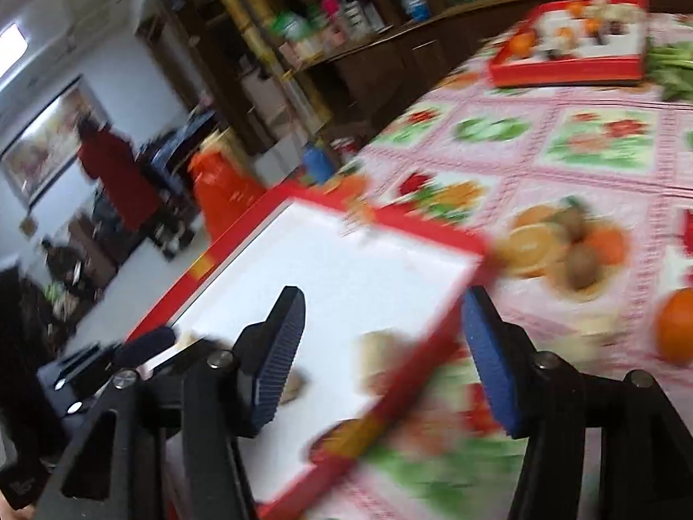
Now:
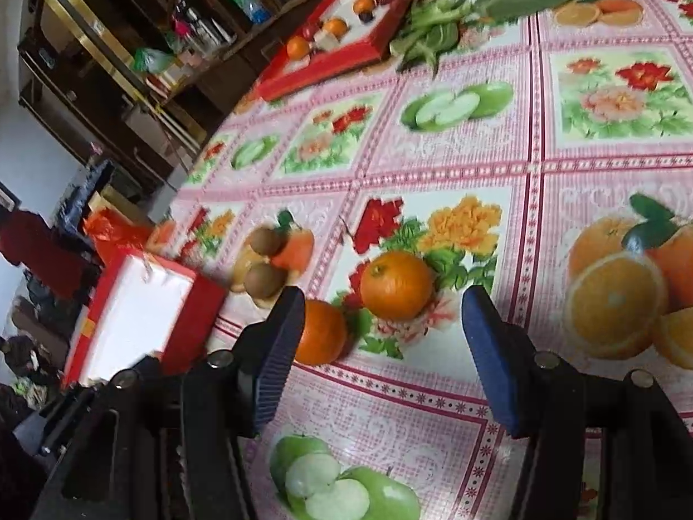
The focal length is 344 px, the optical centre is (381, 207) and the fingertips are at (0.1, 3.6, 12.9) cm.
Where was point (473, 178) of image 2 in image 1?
out of view
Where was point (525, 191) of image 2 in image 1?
out of view
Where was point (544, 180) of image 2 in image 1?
out of view
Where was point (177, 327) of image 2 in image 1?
[455, 301]
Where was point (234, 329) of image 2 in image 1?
[522, 318]
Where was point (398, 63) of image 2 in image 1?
[659, 92]
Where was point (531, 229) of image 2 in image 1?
out of view
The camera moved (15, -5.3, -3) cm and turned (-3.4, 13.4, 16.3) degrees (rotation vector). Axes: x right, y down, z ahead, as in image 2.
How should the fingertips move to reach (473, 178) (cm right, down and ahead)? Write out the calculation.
Match in image 1: out of view, so can't triangulate
Estimated depth ~ 18.8 cm
Right of the camera ~ 5.2 cm
Down from the camera ~ -1.7 cm
Offset = (right, down, depth) - fingertips = (5.2, -1.7, 18.8) - (0.1, 3.6, 12.9) = (5.1, -5.3, 5.9) cm
Between the fingers? no
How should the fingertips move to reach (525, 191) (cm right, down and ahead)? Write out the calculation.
Match in image 1: out of view, so can't triangulate
Estimated depth ~ 16.6 cm
Right of the camera ~ 7.4 cm
Down from the camera ~ -0.8 cm
Offset = (right, down, depth) - fingertips = (7.4, -0.8, 16.6) - (0.1, 3.6, 12.9) = (7.3, -4.4, 3.7) cm
Between the fingers? no
